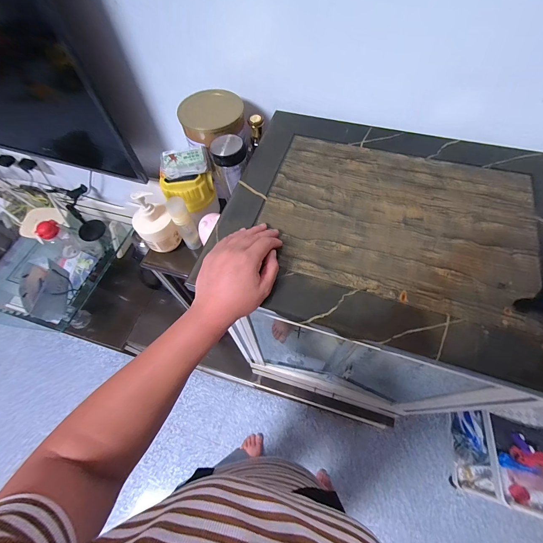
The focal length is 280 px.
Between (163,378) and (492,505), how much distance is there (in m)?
1.503

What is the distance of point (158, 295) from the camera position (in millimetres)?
1325

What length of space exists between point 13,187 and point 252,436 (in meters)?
1.472

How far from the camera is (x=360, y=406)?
972 millimetres

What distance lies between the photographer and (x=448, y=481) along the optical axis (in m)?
1.173

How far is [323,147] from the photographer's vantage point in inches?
21.16

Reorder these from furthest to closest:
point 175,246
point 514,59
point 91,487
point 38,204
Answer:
point 38,204 > point 514,59 > point 175,246 > point 91,487

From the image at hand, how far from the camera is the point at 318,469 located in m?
1.223

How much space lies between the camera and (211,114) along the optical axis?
1.819 feet

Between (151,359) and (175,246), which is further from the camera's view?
(175,246)

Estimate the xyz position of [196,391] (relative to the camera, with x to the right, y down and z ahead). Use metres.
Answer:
(-0.374, 0.597, 1.416)

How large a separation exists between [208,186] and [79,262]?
105.6 centimetres

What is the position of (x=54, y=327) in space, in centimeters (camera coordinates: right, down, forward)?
(-88.8, 22.7, 116.6)

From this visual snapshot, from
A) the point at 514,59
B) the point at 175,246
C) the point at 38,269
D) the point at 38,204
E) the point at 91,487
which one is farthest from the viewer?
the point at 38,204

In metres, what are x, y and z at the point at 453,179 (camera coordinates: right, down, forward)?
(0.316, -0.160, 0.484)

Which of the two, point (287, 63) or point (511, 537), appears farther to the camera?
point (511, 537)

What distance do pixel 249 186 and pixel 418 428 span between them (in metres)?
1.332

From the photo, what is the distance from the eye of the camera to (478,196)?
46.2 centimetres

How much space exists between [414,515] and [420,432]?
301 mm

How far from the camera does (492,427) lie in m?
0.967

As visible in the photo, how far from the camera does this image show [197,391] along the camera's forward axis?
141.4 centimetres

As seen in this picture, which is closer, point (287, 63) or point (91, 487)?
point (91, 487)

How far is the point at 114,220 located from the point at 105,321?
1.604 feet
